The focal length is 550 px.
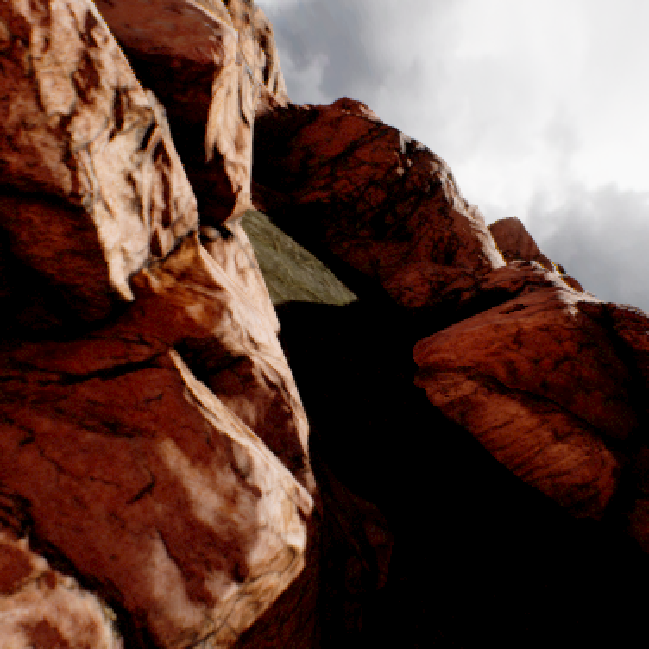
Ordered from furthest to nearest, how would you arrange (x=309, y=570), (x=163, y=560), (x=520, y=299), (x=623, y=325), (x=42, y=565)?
1. (x=520, y=299)
2. (x=623, y=325)
3. (x=309, y=570)
4. (x=163, y=560)
5. (x=42, y=565)

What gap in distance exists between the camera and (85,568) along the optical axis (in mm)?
7455

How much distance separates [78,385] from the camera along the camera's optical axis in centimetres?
927

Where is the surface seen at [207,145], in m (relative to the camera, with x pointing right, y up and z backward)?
(-2.69, 4.30, -13.28)

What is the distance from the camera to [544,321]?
19.5 meters

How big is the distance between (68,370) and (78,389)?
0.42 meters

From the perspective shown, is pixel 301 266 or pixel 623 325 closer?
pixel 623 325

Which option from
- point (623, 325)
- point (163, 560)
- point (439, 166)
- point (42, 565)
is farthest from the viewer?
point (439, 166)

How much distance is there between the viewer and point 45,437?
334 inches

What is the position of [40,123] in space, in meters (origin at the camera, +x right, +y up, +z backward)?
(-4.33, 3.15, -8.88)

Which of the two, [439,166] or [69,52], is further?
[439,166]

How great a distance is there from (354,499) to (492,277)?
1753 centimetres

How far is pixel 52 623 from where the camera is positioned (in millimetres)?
6827

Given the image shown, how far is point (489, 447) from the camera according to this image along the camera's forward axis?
1803cm

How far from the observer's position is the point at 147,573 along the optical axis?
772 cm

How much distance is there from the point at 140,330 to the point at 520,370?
44.6ft

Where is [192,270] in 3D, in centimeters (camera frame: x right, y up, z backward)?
(-270, 119, -1192)

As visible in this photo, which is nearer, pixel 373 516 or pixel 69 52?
pixel 69 52

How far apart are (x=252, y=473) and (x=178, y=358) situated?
8.51 feet

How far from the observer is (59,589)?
714 cm

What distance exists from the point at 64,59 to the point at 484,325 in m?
16.7

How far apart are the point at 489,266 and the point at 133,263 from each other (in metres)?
25.6

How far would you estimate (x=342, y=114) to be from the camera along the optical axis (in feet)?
127
